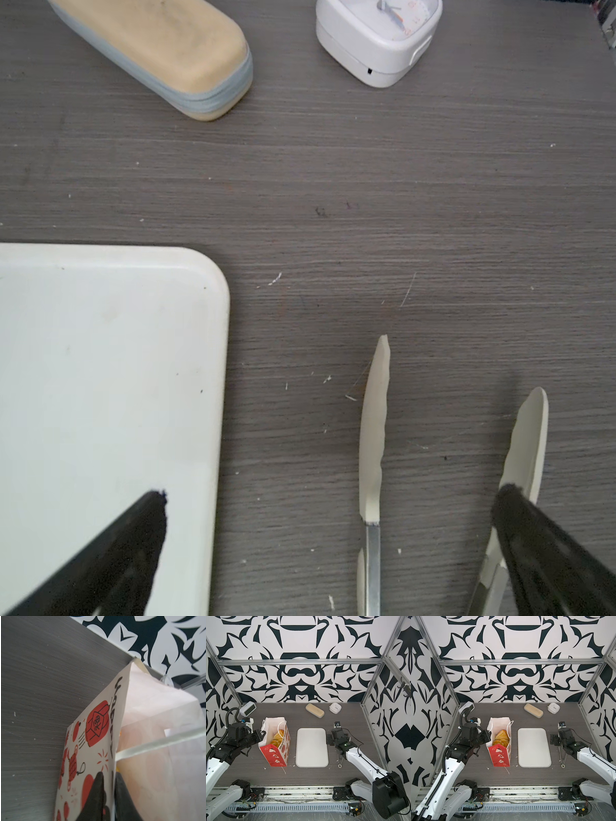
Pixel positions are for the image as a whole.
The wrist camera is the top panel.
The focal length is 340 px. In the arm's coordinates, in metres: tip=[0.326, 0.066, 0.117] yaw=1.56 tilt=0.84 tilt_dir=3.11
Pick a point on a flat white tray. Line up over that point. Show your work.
Flat white tray: at (22, 374)
Going straight down, the gripper lands at: (324, 482)
Gap right in the picture ≈ -0.173 m
Gap up in the picture ≈ 0.055 m
Picture right, in the arm's axes = (cos(yaw), sin(yaw)) = (cos(1.56), sin(1.56)) = (0.011, 1.000)
Picture up, in the arm's axes = (-sin(yaw), cos(yaw)) = (-1.000, 0.011)
Move = gap right × picture right + gap up × picture up = -0.173 × (0.011, 1.000) + 0.055 × (-1.000, 0.011) = (-0.057, -0.172) m
Goal = tip + move = (0.326, 0.066) + (-0.057, -0.172) = (0.269, -0.106) m
Distance to move = √((-0.057)² + (-0.172)²) = 0.181 m
Lined up already (within 0.02 m)? 0.181 ≥ 0.02, so no
